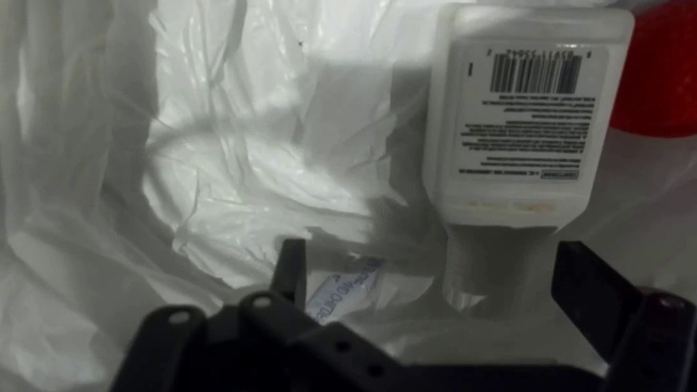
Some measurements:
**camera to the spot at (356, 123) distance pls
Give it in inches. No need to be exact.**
It's about 7 in away.

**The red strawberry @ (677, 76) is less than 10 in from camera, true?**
yep

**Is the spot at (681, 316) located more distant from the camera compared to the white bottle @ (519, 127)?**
nope

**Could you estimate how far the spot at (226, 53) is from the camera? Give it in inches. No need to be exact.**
It's roughly 7 in from the lens.

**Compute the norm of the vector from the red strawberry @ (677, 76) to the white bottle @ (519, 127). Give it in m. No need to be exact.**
Around 0.05 m.

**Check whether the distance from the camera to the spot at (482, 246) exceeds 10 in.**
nope

